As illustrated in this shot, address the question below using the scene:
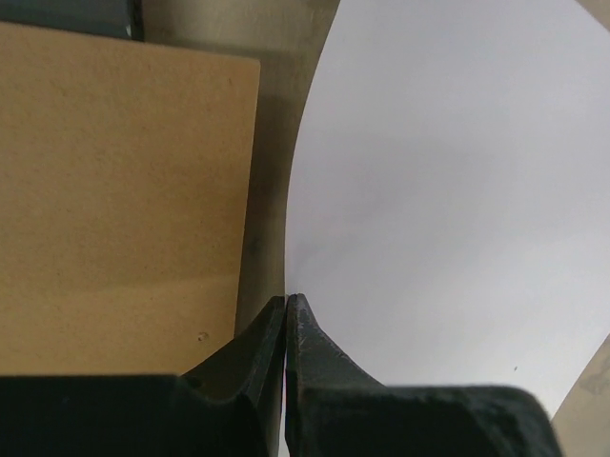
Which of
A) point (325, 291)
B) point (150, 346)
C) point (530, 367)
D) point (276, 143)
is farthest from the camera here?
point (530, 367)

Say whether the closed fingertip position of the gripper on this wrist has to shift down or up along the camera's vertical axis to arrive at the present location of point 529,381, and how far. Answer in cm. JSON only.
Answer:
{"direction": "down", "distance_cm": 8.3}

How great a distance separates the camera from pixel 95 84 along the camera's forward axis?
12.5 cm

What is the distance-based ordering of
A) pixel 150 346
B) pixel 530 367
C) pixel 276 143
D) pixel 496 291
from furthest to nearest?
pixel 530 367, pixel 496 291, pixel 276 143, pixel 150 346

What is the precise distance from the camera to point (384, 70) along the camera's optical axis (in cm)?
18.8

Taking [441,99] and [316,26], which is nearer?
[316,26]

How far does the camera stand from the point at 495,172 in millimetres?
221

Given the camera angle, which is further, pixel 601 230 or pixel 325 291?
pixel 601 230

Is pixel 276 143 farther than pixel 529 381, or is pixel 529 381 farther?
pixel 529 381

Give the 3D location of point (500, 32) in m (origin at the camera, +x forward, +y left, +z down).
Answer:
(0.196, -0.095, -0.095)

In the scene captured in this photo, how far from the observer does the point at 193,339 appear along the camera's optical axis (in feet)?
0.56

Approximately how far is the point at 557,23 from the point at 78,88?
0.22 meters

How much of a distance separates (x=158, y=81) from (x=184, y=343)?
0.10 meters

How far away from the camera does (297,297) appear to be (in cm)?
14.0

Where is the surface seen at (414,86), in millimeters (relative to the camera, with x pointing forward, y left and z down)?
(193, -52, -67)

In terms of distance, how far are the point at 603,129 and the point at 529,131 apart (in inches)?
2.07

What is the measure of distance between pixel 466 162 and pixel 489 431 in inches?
8.03

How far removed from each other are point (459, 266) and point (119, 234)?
0.18 metres

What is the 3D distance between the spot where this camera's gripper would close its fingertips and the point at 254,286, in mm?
68

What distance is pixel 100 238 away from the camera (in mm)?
144

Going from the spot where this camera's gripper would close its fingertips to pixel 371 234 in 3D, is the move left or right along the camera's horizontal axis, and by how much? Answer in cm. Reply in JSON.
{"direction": "right", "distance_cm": 4.0}

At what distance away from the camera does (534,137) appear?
0.22 meters

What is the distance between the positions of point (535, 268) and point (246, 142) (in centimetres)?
20.6

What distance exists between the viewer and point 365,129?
19.4 cm

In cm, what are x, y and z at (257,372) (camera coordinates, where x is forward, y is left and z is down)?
(7.8, 0.9, 2.8)

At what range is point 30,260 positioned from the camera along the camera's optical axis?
142mm

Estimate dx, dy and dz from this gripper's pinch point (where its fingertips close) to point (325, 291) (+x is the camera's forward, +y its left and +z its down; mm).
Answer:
(67, -17, 7)
